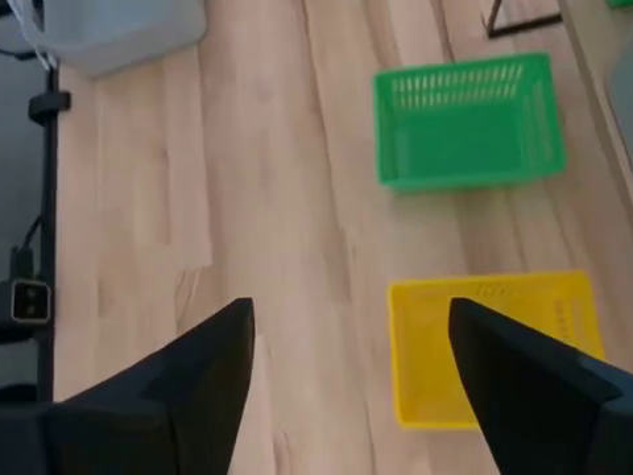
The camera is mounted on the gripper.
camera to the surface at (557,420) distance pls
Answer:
It's about 6.7 centimeters away.
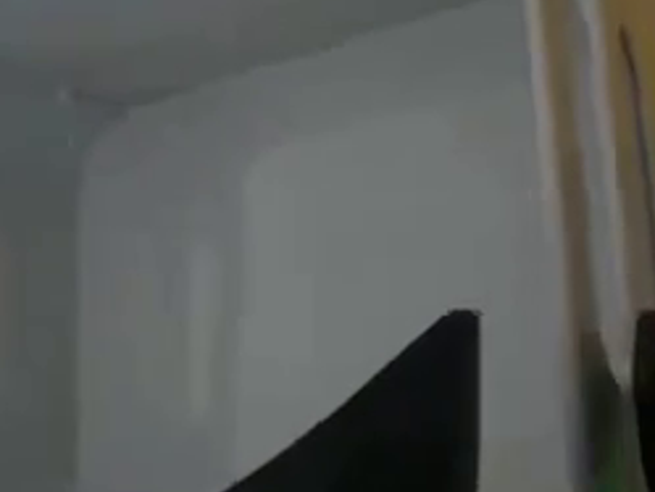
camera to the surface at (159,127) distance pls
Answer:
It's about 24.8 centimeters away.
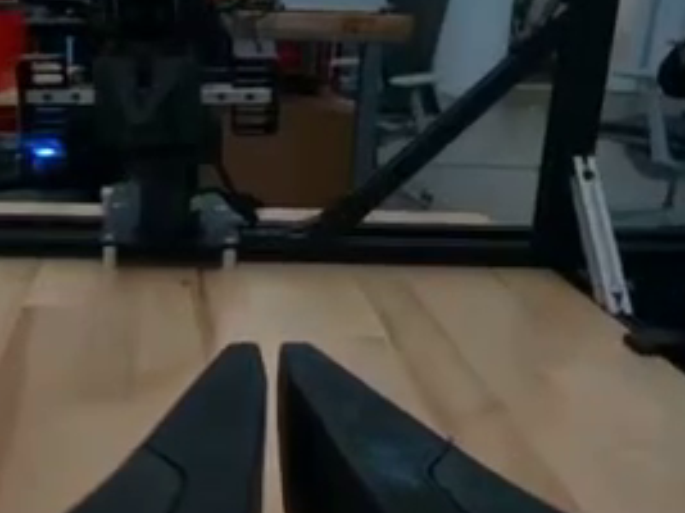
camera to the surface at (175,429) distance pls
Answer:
It's about 7.6 centimeters away.
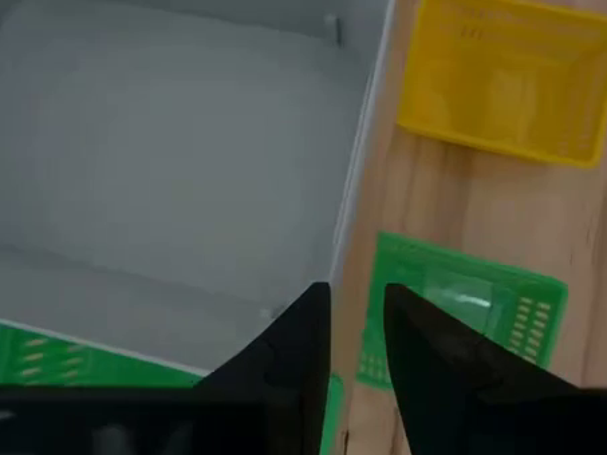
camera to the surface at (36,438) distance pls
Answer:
It's about 3.5 centimeters away.
